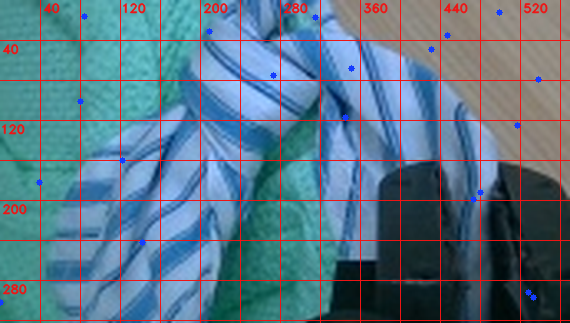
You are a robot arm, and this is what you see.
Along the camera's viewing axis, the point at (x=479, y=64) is 0.211 m out.
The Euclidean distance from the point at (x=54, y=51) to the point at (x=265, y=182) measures 0.054 m.
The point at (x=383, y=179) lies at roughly 0.091 m from the camera.
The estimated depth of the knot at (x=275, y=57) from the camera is 0.100 m.
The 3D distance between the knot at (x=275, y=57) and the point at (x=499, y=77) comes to 0.127 m.
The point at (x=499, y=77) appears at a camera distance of 0.209 m.
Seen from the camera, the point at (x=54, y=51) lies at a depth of 0.136 m.
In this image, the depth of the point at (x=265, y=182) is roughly 0.105 m.
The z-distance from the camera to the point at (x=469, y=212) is 0.089 m.
